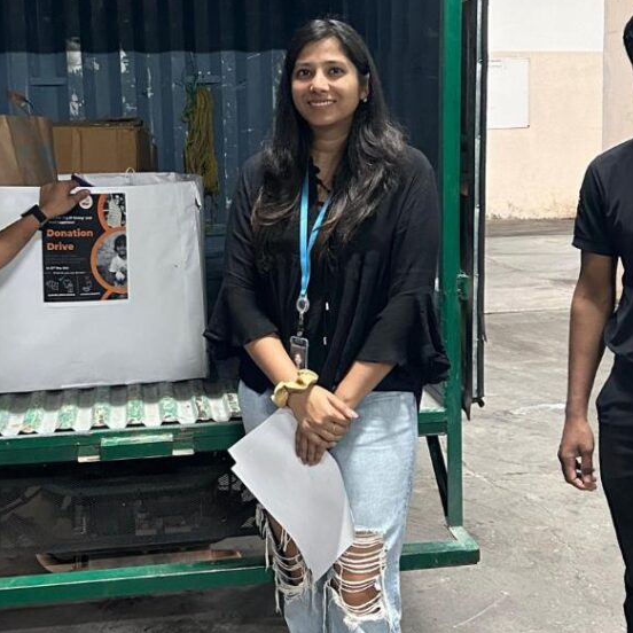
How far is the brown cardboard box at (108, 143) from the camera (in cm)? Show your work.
Endpoints: (53, 149), (152, 144)
Real size ≈ 33.2 cm
Size in the image = √((152 - 53)² + (149 - 144)²) = 99 px
Focal length ≈ 1030 px
Depth = focal length × real size / size in the image = 1030 × 33.2 / 99 = 345.4 cm
